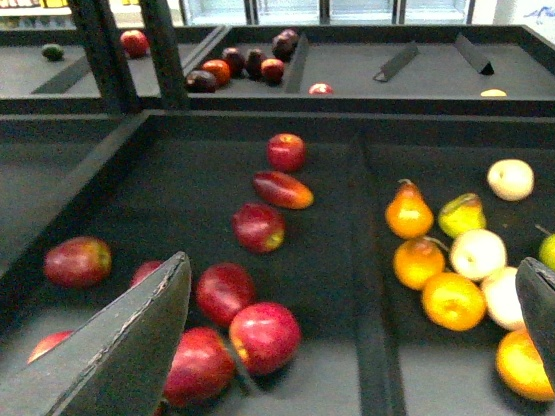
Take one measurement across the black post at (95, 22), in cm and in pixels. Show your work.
True span ≈ 7.9 cm
Endpoints: (77, 28), (113, 17)
Apparent span = √((113 - 77)² + (28 - 17)²) = 38 px
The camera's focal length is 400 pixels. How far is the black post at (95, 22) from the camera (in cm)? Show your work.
Distance = focal length × true span / apparent span = 400 × 7.9 / 38 = 83.2 cm
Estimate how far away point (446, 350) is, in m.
0.500
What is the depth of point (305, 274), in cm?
61.4
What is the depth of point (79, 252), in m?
0.589
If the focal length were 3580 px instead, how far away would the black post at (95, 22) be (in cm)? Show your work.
Distance = focal length × true span / apparent span = 3580 × 7.9 / 38 = 744.3 cm
